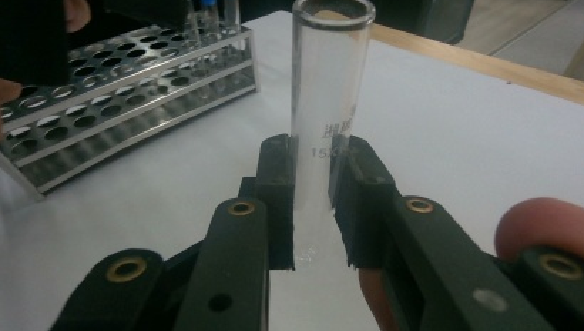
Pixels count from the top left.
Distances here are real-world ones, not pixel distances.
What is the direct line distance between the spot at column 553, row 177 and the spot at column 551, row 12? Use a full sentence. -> Between the spot at column 553, row 177 and the spot at column 551, row 12, the distance is 298.3 cm.
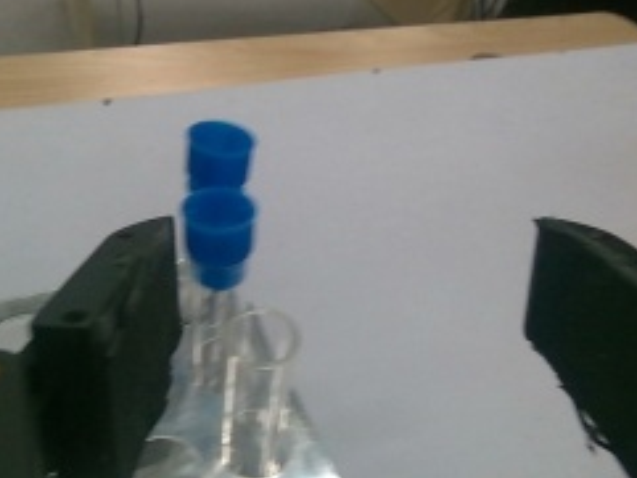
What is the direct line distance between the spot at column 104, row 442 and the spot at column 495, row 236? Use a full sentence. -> Between the spot at column 104, row 442 and the spot at column 495, row 236, the distance is 28.6 cm.
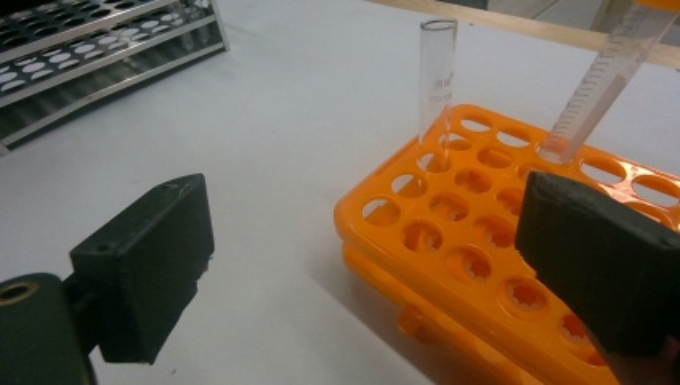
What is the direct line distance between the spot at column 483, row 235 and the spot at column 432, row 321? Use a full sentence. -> Between the spot at column 483, row 235 and the spot at column 432, row 321, the distance is 4.4 cm.
